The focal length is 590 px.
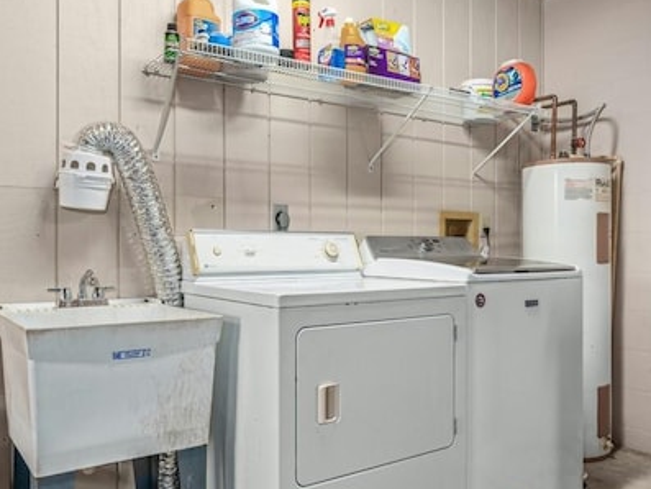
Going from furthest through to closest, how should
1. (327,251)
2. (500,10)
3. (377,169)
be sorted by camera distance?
1. (500,10)
2. (377,169)
3. (327,251)

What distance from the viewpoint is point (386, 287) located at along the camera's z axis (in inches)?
72.3

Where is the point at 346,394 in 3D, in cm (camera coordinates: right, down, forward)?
(6, 43, 167)

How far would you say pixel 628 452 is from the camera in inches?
117

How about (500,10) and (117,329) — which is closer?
(117,329)

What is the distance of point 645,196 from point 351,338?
2.09 metres

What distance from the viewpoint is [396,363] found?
1775mm

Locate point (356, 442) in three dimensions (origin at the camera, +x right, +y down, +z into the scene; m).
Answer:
(0.09, 0.57, 1.69)

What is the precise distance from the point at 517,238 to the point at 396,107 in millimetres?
1175

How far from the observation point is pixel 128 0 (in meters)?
2.14

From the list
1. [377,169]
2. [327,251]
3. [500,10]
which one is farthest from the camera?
[500,10]

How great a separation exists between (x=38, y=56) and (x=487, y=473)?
205 centimetres

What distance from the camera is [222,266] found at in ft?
6.82

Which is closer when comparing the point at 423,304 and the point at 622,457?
the point at 423,304

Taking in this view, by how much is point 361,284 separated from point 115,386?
99 centimetres

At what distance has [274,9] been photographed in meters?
2.15

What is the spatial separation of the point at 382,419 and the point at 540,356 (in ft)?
2.44

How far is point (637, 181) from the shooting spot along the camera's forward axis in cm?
302

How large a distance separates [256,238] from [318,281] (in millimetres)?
293

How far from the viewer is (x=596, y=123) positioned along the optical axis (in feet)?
10.5

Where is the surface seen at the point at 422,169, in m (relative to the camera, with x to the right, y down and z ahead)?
(0.49, -0.37, 2.95)

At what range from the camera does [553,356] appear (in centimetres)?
219
